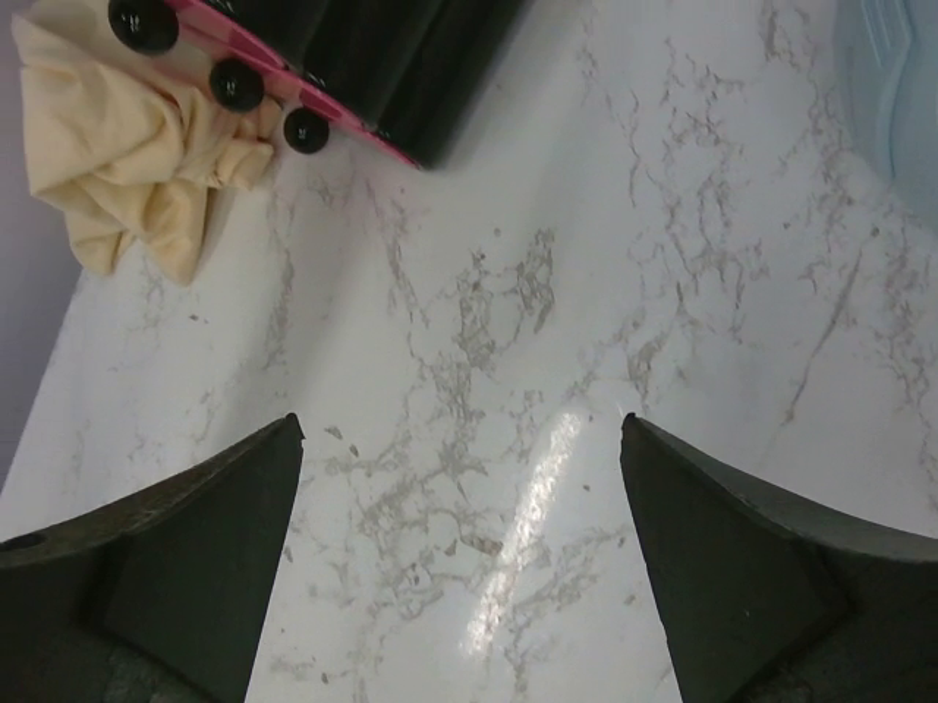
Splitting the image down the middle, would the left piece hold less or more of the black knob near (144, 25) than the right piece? more
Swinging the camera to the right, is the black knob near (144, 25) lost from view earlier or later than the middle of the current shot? earlier
